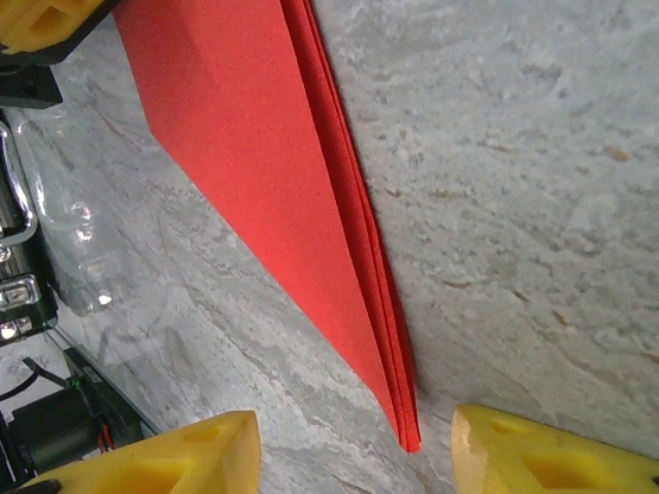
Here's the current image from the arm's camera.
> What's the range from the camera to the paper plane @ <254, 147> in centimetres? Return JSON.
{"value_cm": 11.7}
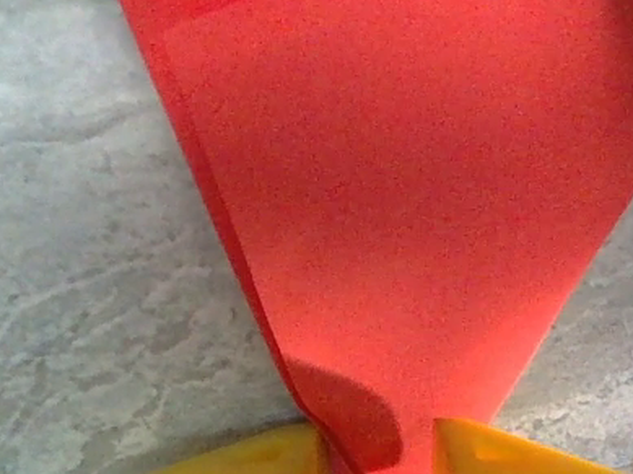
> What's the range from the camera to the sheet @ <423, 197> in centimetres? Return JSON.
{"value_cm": 8.0}
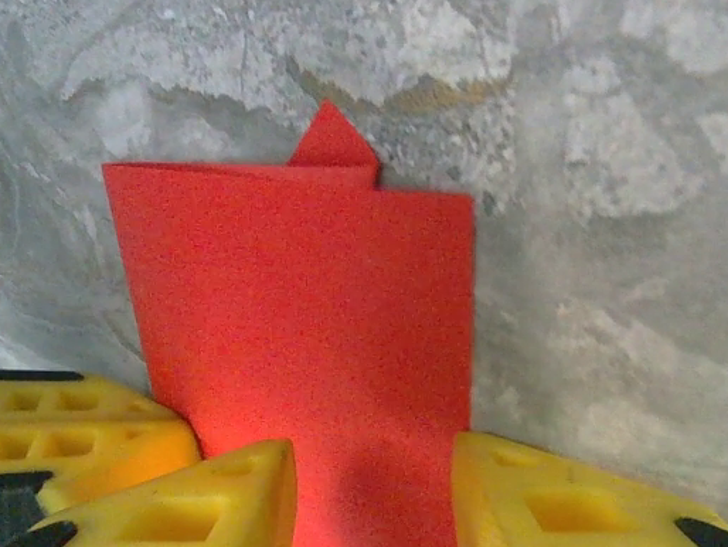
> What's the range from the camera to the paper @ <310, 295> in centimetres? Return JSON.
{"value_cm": 10.1}
